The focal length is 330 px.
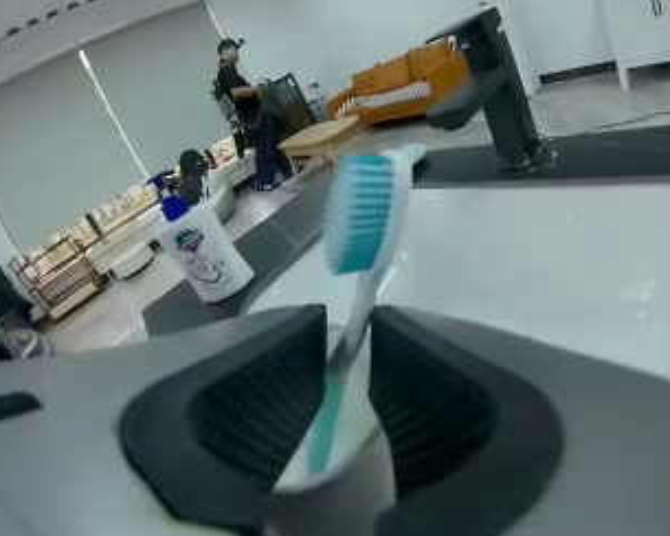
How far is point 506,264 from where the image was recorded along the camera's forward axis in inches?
11.71

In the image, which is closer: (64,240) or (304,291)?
(304,291)

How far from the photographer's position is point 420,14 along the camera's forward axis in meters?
2.559

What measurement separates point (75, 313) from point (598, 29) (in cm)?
557.5

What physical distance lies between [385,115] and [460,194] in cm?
314.5

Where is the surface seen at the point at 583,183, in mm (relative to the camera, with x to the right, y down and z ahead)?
(245, -66, 274)

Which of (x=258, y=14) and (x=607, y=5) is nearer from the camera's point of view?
(x=607, y=5)

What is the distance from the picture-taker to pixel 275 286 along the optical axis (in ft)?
1.366

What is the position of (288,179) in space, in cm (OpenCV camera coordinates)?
(-51.0, -94.3, 350.3)

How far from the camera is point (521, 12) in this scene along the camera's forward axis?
196.8 centimetres

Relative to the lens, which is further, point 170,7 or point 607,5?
point 170,7

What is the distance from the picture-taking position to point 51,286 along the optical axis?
10.345ft

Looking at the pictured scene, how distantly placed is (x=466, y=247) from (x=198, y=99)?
14.650ft

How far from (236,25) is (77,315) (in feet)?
13.146

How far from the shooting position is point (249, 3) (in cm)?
347.5

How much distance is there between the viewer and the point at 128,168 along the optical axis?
3.606m

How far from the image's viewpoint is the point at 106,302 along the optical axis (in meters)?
3.072
